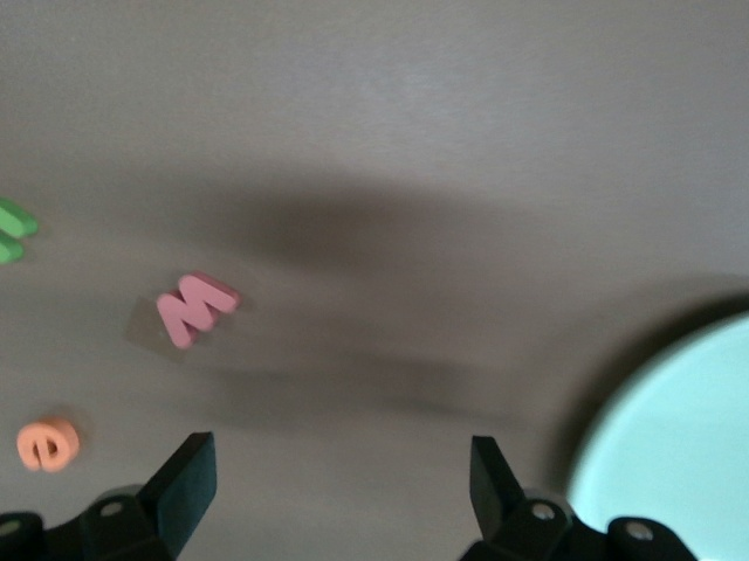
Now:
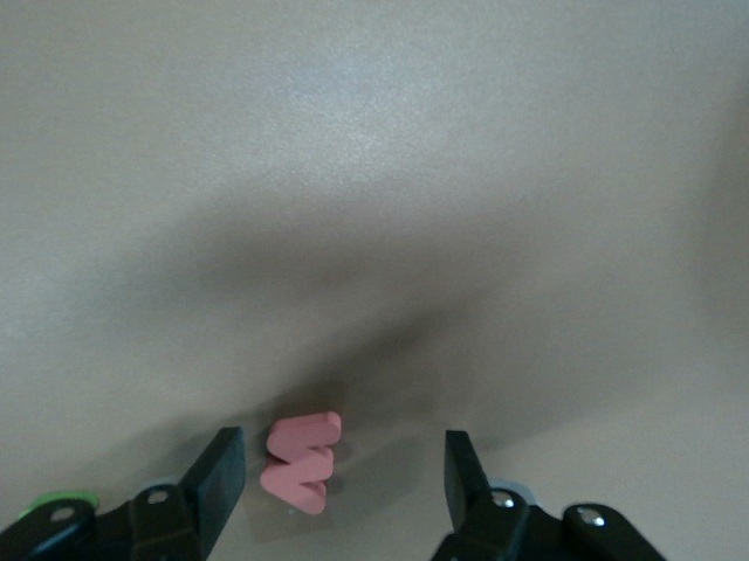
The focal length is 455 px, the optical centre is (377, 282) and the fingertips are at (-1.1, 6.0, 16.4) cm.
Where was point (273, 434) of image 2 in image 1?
[186, 277]
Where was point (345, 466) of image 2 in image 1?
[218, 332]
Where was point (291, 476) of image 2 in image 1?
[180, 311]
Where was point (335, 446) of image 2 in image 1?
[222, 314]
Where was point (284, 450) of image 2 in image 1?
[188, 293]
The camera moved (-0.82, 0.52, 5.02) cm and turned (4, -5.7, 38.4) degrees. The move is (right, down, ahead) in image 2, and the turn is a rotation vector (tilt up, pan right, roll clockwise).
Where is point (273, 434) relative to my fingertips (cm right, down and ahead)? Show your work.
In image 1: (186, 277)
Lens distortion: small
Without the rotation = (186, 277) rotated by (-4, 5.7, -38.4) degrees = (279, 409)
Disparity in y = 409 - 434 = -25 px
Pixels from centre = 409 - 282 = 127 px
Depth = (focal length * move down - pixels from centre * move ahead) / disparity = (455 * 0.52 - 127 * 5.02) / (-25) = (236.6 - 637.54) / (-25) = -400.94 / (-25) = 16.0 cm
Right of the camera = (x - centre x) * depth / focal length = (273 - 377) * 16.0 / 455 = -3.7 cm
Down from the camera = (y - centre y) * depth / focal length = (434 - 282) * 16.0 / 455 = 5.3 cm
Offset = (right, down, depth) - fingertips = (-3.7, 5.3, 16.0) - (-1.1, 6.0, 16.4) = (-2.6, -0.7, -0.4) cm
Between the fingers? maybe
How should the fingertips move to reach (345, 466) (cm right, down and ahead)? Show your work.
In image 1: (218, 332)
Lens distortion: small
Without the rotation = (218, 332) rotated by (-4, 5.7, -38.4) degrees = (336, 434)
Disparity in y = 434 - 466 = -32 px
Pixels from centre = 434 - 282 = 152 px
Depth = (focal length * move down - pixels from centre * move ahead) / disparity = (455 * 0.52 - 152 * 5.02) / (-32) = (236.6 - 763.04) / (-32) = -526.44 / (-32) = 16.5 cm
Right of the camera = (x - centre x) * depth / focal length = (345 - 377) * 16.5 / 455 = -1.2 cm
Down from the camera = (y - centre y) * depth / focal length = (466 - 282) * 16.5 / 455 = 6.7 cm
Offset = (right, down, depth) - fingertips = (-1.2, 6.7, 16.5) - (-1.1, 6.0, 16.4) = (-0.1, 0.7, 0.1) cm
Between the fingers? yes
